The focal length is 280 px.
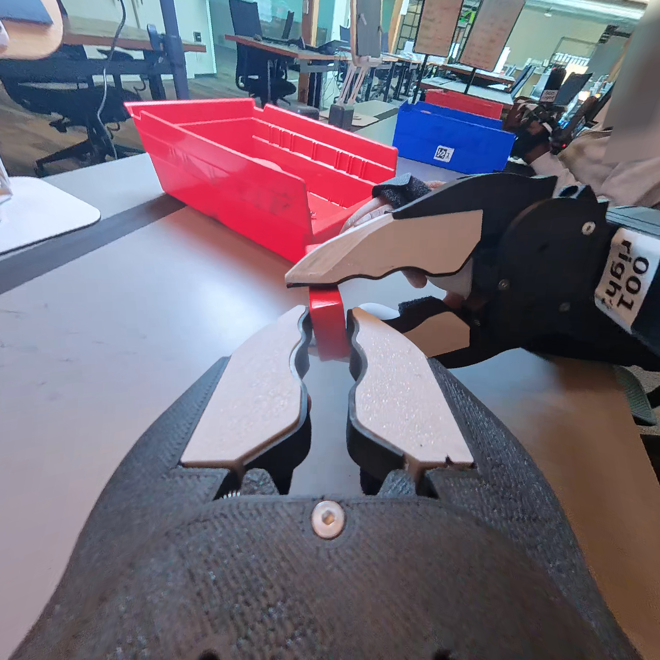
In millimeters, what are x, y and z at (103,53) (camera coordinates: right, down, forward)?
(-1354, -1653, 1653)

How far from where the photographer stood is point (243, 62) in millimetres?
2792

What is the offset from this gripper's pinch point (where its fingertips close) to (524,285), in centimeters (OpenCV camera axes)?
(9.7, -1.3, -0.7)

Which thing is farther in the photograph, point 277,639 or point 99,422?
point 99,422

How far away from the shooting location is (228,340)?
248 millimetres

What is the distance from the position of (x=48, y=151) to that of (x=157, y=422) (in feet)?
10.31

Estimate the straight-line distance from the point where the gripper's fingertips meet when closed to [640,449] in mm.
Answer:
298

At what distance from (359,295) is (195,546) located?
0.29m

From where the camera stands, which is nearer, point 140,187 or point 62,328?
point 62,328

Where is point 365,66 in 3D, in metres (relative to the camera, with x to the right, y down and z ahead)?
(0.109, -0.814, 0.856)

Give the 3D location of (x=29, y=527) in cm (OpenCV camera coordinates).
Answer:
(-15.8, 10.4, 14.5)

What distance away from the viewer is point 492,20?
5.466 feet

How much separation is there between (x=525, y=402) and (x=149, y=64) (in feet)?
7.13

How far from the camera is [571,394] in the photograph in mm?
264

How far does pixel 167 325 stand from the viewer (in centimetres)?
24.8

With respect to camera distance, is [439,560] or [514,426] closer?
[439,560]

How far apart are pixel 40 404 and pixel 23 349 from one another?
0.06m

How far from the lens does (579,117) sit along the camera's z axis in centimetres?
75.8

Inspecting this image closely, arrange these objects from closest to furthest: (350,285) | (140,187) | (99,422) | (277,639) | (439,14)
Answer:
(277,639)
(99,422)
(350,285)
(140,187)
(439,14)

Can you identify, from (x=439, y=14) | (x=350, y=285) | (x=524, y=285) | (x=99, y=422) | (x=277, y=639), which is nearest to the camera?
(x=277, y=639)

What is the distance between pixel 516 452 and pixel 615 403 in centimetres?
30.5

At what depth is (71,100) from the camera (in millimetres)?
1511

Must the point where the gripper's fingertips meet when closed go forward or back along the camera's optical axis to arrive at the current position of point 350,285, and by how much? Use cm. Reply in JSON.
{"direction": "forward", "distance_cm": 18.6}

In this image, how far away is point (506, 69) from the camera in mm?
4450

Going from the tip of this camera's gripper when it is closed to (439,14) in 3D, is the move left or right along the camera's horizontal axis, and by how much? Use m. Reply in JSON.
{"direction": "right", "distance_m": 0.670}

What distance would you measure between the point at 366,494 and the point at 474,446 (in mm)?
139

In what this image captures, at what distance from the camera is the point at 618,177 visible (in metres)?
0.71
